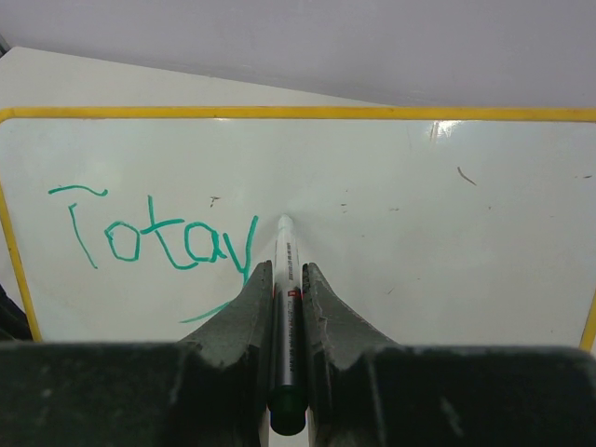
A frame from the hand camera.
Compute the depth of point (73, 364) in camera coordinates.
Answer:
3.3 centimetres.
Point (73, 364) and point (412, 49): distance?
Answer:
56.3 centimetres.
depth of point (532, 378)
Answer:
3.3 centimetres.
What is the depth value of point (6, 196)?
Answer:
23.7 centimetres.
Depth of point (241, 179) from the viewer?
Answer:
21.7 centimetres.
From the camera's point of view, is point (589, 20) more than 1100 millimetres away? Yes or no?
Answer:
No.
